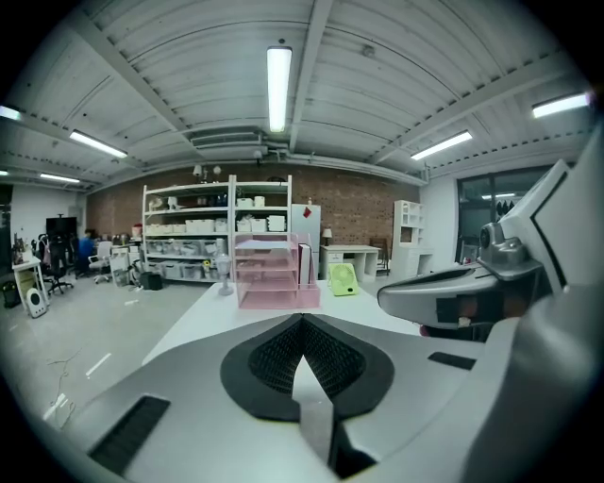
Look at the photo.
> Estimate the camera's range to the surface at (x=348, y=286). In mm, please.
About 658 millimetres from the camera.
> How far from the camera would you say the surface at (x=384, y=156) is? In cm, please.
Looks like 245.8 centimetres.
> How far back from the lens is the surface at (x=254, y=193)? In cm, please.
280.4 centimetres from the camera.
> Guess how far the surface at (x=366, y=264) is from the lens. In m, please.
Looks like 2.993 metres.
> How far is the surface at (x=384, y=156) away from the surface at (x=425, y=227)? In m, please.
Straight line: 2.284 metres.
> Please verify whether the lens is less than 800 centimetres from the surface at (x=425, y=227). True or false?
True
